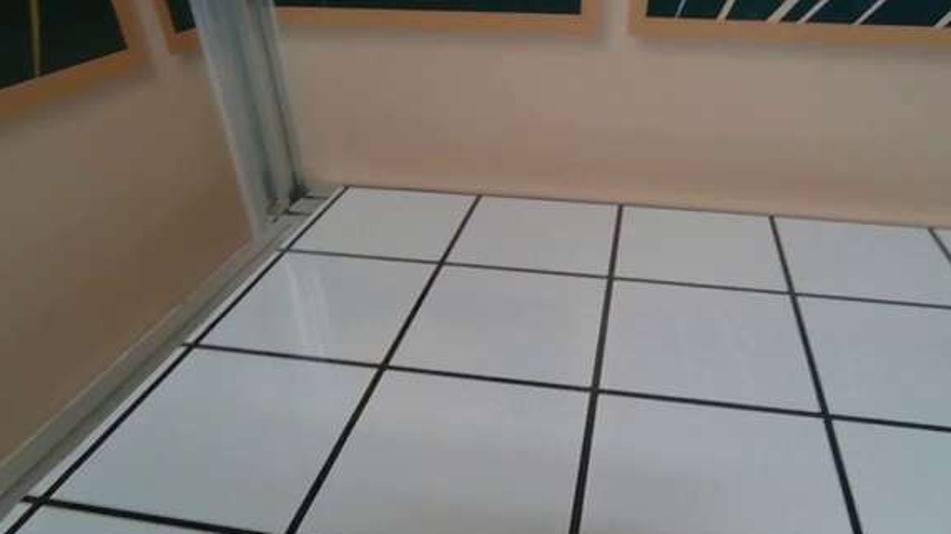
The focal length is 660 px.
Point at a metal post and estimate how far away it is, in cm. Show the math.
Position in the image: (246, 95)
Edge pixels: (213, 90), (283, 75)
Apparent span = sqrt((283 - 213)^2 + (90 - 75)^2) = 72 px
True span: about 5.1 cm
Distance = focal length * true span / apparent span = 660 * 5.1 / 72 = 46.7 cm
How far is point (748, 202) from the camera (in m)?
0.467
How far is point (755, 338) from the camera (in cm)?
32.7
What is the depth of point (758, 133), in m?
0.444
